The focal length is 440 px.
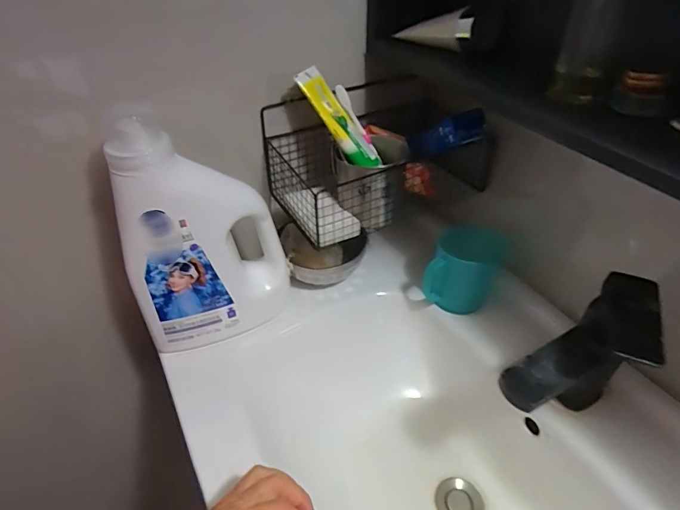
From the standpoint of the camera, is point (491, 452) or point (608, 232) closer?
point (491, 452)

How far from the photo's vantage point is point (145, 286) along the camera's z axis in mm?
490

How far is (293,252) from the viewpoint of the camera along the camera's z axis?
0.638 meters

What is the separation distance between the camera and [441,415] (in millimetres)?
588

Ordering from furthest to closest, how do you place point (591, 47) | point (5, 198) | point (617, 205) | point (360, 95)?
point (617, 205) → point (360, 95) → point (5, 198) → point (591, 47)

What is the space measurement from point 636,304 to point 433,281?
241 millimetres

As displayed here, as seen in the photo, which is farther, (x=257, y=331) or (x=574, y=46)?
(x=257, y=331)

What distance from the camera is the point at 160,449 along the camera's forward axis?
721 mm

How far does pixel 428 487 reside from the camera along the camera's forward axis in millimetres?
567

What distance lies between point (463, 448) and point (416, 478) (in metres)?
0.073

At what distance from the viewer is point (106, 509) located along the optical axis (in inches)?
27.48

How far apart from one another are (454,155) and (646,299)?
0.293 m

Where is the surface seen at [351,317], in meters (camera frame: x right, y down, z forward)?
(0.016, 0.090, 0.633)

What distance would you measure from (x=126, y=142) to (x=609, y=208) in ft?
2.385

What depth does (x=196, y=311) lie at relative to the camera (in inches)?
20.65

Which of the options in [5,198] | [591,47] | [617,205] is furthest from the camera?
[617,205]

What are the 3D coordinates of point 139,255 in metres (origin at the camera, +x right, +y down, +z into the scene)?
(-0.212, 0.000, 0.466)

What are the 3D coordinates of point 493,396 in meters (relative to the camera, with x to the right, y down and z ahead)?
(0.197, 0.183, 0.568)

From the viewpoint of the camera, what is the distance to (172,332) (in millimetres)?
532

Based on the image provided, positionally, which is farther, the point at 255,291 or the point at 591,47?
the point at 255,291

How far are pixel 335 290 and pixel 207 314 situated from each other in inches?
7.51

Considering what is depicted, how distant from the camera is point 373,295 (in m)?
0.643

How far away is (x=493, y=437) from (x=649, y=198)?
18.59 inches
